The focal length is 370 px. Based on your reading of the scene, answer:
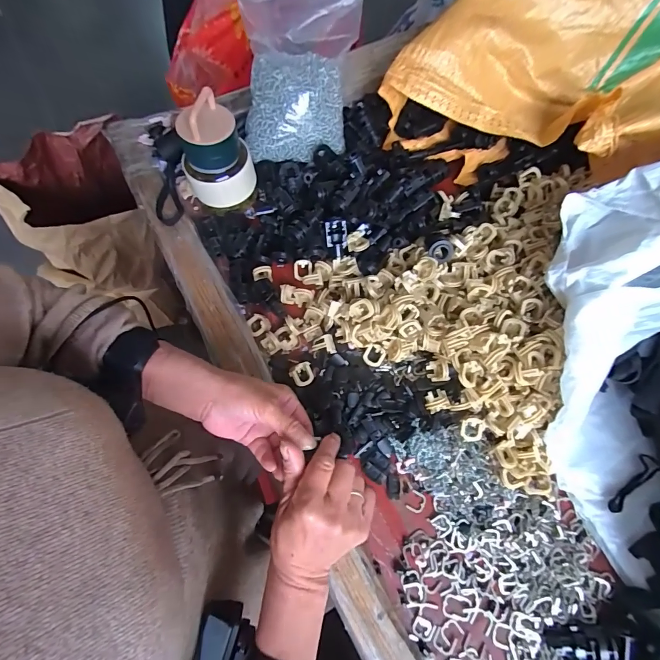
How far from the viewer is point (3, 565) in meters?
0.171

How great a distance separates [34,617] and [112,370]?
0.625 ft

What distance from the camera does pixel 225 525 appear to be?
0.371 meters

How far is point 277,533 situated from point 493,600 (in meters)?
0.227

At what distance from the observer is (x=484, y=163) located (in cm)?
50.2

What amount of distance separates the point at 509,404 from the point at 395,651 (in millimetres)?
244

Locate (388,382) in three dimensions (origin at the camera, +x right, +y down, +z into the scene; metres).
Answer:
(0.065, 0.058, 0.411)

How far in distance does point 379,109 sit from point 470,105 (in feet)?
0.429

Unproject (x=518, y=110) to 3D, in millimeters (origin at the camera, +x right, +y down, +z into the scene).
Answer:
(248, -290, 490)

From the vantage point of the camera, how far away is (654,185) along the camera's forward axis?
0.366 meters

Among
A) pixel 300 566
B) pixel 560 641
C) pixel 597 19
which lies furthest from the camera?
pixel 597 19

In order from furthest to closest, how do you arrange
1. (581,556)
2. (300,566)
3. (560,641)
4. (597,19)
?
1. (597,19)
2. (581,556)
3. (560,641)
4. (300,566)

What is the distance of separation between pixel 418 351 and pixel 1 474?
354mm

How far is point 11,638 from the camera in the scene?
16.0 centimetres

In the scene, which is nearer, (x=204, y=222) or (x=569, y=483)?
(x=569, y=483)

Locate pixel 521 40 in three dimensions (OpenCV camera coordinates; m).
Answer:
(0.237, -0.359, 0.461)

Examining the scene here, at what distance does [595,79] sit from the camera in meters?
0.463

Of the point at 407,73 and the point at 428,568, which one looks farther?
the point at 407,73

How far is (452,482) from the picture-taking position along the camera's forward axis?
15.06 inches

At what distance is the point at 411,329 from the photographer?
40.8 centimetres

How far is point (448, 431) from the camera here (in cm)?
39.2

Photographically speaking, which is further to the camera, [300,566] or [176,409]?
[176,409]

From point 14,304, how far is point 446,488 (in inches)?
16.42
